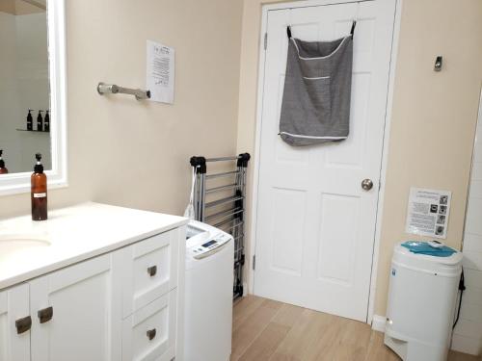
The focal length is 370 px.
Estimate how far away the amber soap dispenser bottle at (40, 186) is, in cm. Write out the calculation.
Endpoints: (38, 152), (38, 220)
Real span ≈ 24.2 cm
Span in the image = 220 - 152 = 68 px
Depth = focal length * real span / span in the image = 370 * 24.2 / 68 = 131.7 cm
